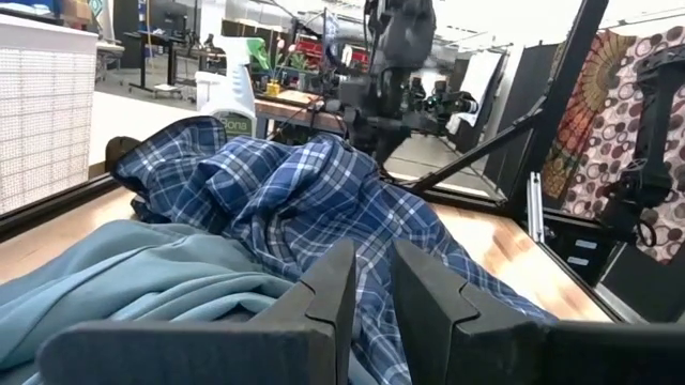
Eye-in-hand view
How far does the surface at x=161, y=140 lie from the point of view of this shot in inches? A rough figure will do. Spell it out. seventeen inches
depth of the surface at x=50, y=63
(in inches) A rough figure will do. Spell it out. sixteen inches
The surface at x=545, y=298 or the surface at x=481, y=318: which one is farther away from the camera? the surface at x=545, y=298
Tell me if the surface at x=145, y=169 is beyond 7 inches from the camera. yes
